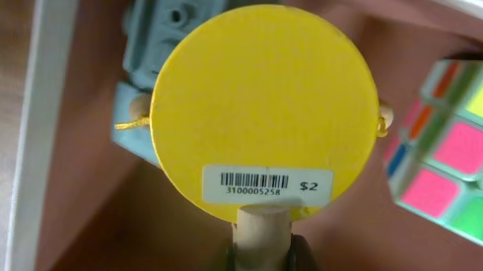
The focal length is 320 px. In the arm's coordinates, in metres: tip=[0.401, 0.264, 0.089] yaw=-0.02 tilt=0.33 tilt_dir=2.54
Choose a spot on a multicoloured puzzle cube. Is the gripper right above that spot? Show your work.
Multicoloured puzzle cube: at (476, 158)
Spot straight below the gripper: (298, 159)
Offset right in the image: about 0.068 m
Offset up in the image: about 0.024 m
Image right, in the arm's axes = (cos(yaw), sin(yaw)) = (cos(-0.02), sin(-0.02)) = (1.000, -0.020)
Image up, in the arm's axes = (-sin(yaw), cos(yaw)) = (0.020, 1.000)
Move = offset right * image right + offset up * image up = 0.068 * (1.000, -0.020) + 0.024 * (0.020, 1.000) = (0.068, 0.023) m
New position = tip + move = (0.401, 0.264) + (0.068, 0.023) = (0.469, 0.287) m
Distance to move = sqrt(0.068^2 + 0.023^2) = 0.072 m
Lined up (within 0.02 m)? 0.072 >= 0.02, so no
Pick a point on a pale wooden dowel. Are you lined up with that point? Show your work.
Pale wooden dowel: at (261, 233)
Spot straight below the gripper: (298, 159)
Offset right in the image: about 0.008 m, after correcting for the viewing angle (in raw pixels, the point is left of the landing spot)
Offset up in the image: about 0.018 m, after correcting for the viewing angle (in raw pixels, the point is below the landing spot)
Image right, in the arm's axes = (cos(yaw), sin(yaw)) = (cos(-0.02), sin(-0.02)) = (1.000, -0.020)
Image up, in the arm's axes = (-sin(yaw), cos(yaw)) = (0.020, 1.000)
Move = offset right * image right + offset up * image up = 0.008 * (1.000, -0.020) + 0.018 * (0.020, 1.000) = (0.008, 0.018) m
New position = tip + move = (0.401, 0.264) + (0.008, 0.018) = (0.409, 0.282) m
Distance to move = sqrt(0.008^2 + 0.018^2) = 0.01970 m
Lined up (within 0.02 m)? 0.01970 < 0.02, so yes
